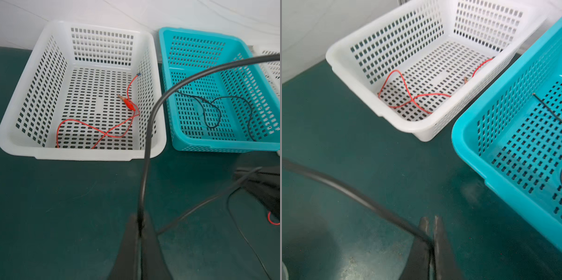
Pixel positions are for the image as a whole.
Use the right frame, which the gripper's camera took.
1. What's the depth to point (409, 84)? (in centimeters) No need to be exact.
37 centimeters
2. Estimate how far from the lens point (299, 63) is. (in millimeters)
481 millimeters
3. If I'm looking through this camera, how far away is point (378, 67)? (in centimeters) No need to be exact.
37 centimeters
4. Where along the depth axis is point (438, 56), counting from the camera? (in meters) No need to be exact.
0.40 meters
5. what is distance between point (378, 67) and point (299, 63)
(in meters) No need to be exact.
0.29 meters
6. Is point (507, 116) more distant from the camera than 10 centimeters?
yes
